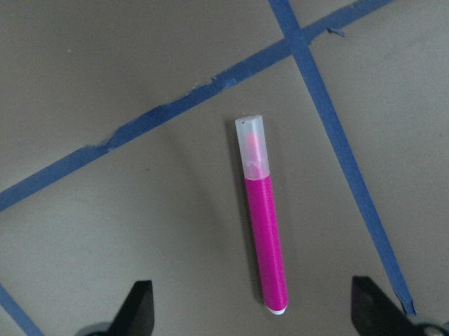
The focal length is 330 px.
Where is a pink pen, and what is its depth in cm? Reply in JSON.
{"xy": [250, 126], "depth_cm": 18.3}
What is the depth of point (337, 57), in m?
0.185
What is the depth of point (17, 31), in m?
0.172
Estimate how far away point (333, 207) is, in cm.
21.0
